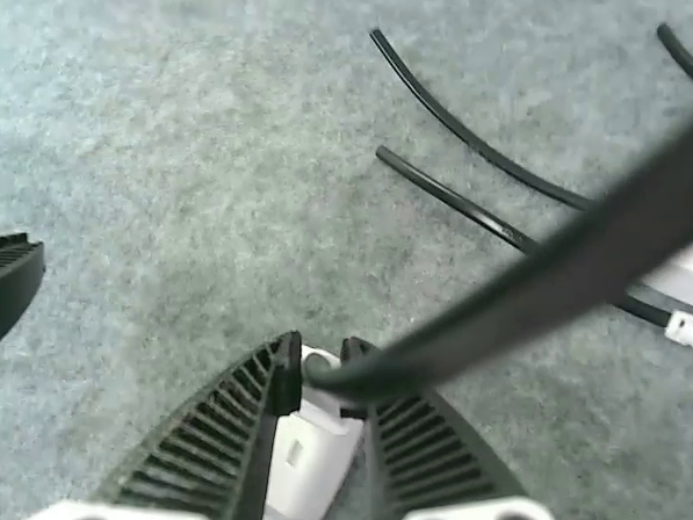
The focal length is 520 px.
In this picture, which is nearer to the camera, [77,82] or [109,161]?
[109,161]

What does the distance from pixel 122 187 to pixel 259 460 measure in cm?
20.6

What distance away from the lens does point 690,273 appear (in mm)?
149

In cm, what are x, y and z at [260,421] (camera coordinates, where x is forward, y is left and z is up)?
(9.8, 1.6, -3.0)

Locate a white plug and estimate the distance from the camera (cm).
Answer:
[311, 447], 15.6 cm

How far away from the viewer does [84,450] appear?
0.675 feet

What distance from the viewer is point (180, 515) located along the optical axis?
0.075 m

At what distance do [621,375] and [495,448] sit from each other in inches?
1.79

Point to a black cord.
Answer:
(532, 279)

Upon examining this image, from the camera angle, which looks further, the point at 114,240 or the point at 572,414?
the point at 114,240

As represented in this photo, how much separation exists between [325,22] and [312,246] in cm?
12.9

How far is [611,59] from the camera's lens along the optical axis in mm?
212

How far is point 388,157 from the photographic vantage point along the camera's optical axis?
21.8cm

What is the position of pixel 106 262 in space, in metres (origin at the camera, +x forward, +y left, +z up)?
(0.246, 0.111, -0.001)

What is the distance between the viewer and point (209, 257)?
22.9 cm

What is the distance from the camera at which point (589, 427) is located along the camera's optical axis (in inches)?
6.20

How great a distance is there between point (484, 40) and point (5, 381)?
0.261 meters

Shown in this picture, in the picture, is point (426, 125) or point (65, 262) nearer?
point (426, 125)

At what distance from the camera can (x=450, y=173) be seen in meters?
0.211
